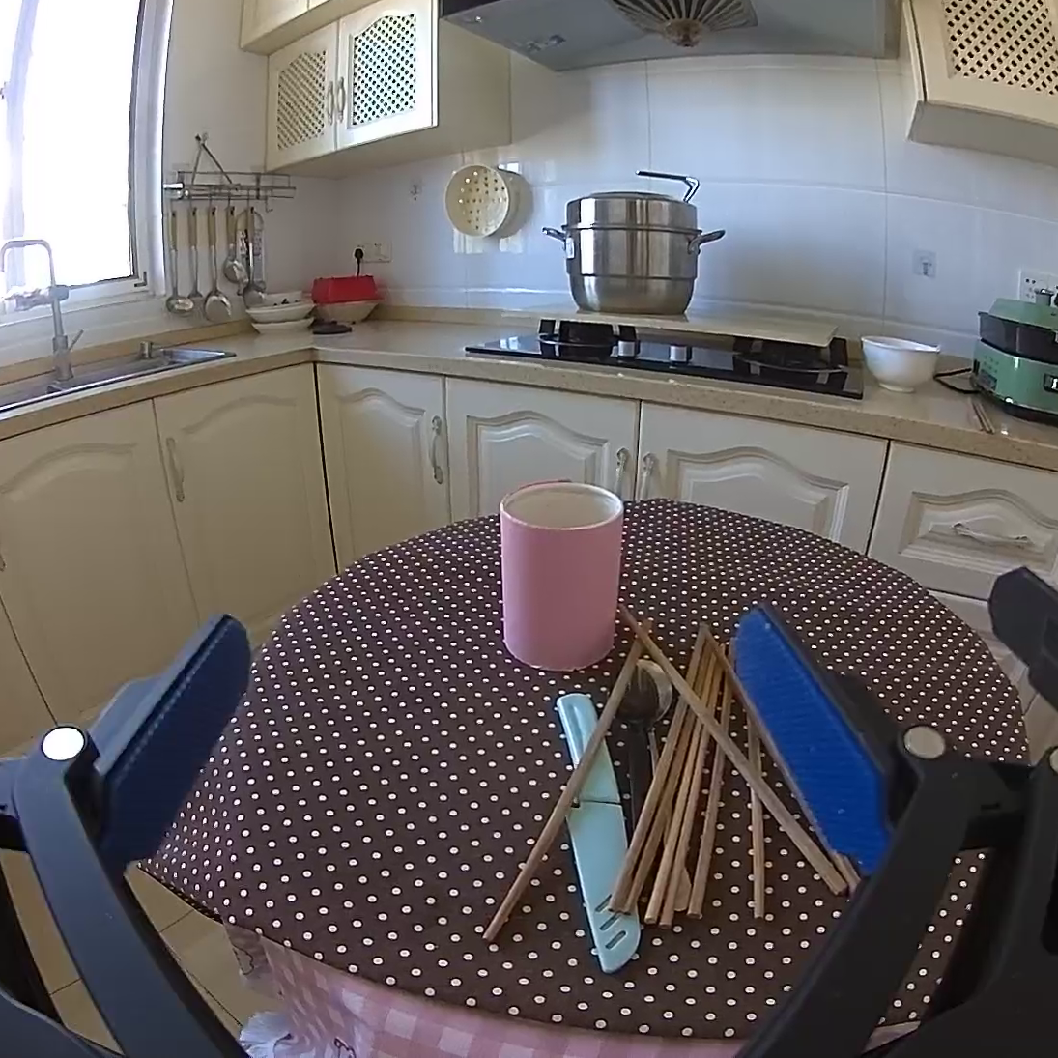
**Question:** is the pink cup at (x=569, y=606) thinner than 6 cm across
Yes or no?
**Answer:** No.

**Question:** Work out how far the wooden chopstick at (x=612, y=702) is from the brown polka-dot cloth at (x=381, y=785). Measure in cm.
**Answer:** 14.2

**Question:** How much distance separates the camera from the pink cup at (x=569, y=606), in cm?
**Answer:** 37.1

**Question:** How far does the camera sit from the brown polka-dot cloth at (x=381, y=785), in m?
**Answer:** 0.286

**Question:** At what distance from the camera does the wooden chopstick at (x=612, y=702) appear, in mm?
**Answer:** 327

